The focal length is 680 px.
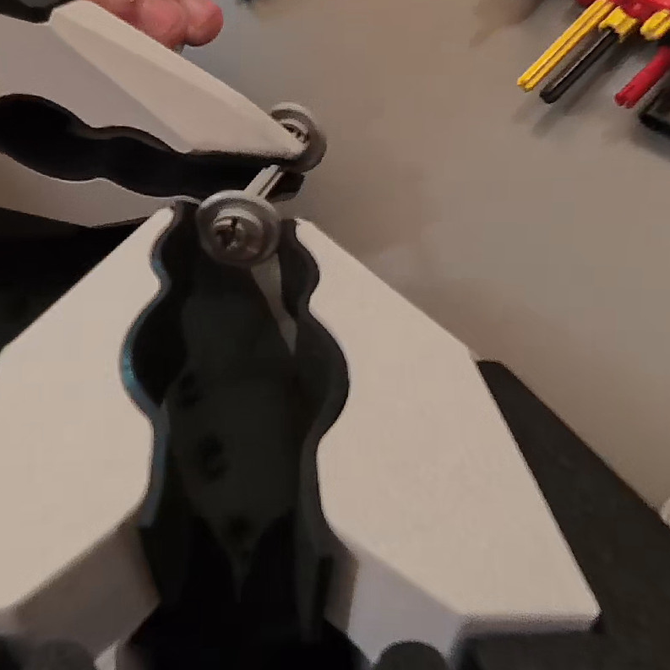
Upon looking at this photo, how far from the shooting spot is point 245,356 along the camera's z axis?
17.8 cm

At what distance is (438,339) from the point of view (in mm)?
102

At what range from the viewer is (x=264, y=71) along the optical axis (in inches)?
9.35

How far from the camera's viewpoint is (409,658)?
0.204 feet

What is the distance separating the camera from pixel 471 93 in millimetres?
201

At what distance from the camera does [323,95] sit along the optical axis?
0.223m

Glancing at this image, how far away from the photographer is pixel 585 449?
8.7cm
